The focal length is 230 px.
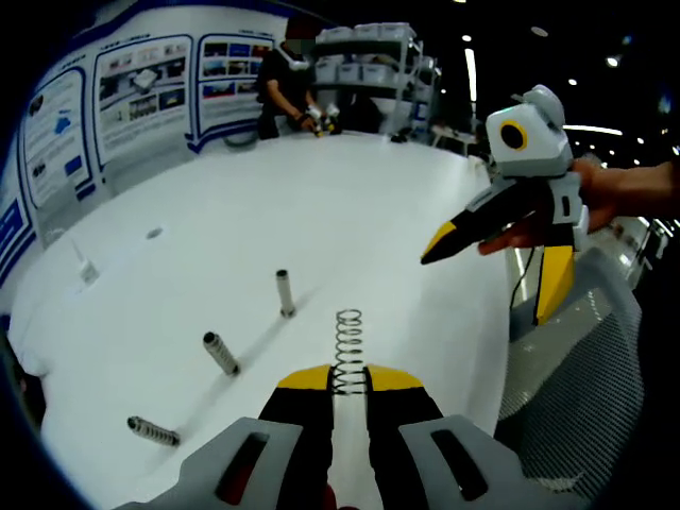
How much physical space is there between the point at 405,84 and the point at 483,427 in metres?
2.30

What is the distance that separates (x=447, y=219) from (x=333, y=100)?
11.406ft

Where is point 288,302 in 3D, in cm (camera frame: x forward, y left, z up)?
(21.6, 5.5, -4.2)

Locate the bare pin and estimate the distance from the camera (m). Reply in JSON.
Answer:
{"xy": [285, 293], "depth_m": 0.207}

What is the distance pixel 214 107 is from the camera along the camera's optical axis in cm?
152.4

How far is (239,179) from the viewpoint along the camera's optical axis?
55.3 cm

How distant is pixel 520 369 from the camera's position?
0.618 feet

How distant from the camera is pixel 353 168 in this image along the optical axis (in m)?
0.67

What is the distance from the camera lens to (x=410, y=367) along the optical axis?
19.0cm

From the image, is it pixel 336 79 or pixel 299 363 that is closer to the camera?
pixel 299 363

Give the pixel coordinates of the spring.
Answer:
(347, 345)

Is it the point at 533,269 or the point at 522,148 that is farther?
the point at 533,269

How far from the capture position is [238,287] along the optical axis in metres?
0.25

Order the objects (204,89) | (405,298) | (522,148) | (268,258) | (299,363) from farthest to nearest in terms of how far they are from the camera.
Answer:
(204,89), (268,258), (405,298), (299,363), (522,148)

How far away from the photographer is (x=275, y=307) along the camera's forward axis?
0.774 feet

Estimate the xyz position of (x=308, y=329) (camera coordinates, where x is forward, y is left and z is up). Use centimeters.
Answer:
(21.8, 3.5, -7.0)

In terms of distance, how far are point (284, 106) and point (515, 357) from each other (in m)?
1.47

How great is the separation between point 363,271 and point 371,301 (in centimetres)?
5.1

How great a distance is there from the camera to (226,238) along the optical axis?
330 mm
